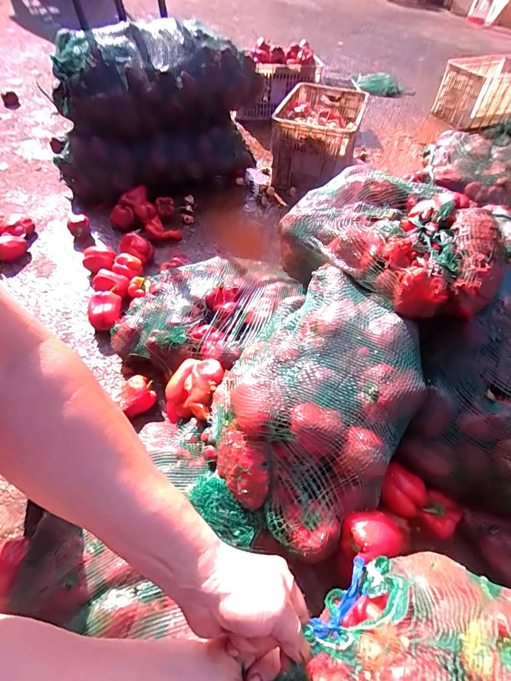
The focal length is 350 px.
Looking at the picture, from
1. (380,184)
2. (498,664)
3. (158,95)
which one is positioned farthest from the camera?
(158,95)

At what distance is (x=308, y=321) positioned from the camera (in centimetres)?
69.8

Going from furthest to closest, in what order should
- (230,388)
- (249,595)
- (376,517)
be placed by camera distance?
(230,388) > (376,517) > (249,595)

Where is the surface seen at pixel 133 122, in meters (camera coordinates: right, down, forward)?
(-0.453, -0.808, 1.294)

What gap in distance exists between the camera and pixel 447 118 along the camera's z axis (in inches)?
88.22

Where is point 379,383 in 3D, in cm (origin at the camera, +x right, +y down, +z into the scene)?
(21.7, 7.5, 60.9)

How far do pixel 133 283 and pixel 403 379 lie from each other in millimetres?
822

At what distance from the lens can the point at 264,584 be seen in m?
0.29

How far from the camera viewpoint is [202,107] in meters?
1.27

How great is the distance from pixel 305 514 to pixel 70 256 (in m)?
1.22

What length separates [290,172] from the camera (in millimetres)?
1508

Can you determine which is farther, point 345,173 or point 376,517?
point 345,173

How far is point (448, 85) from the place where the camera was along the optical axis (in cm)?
200.1

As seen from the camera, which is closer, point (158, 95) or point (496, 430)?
point (496, 430)

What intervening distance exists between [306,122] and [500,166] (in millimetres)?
758

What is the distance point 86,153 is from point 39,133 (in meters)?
0.75

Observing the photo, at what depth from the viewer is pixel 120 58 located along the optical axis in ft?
3.91

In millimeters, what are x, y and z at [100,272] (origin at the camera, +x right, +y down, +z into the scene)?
(-485, -212, 1092)

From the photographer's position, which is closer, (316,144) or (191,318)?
(191,318)

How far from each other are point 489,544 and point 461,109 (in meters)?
2.44

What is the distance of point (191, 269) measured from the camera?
40.78 inches

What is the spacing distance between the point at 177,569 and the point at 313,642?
146 mm

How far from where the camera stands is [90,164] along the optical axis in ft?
4.39
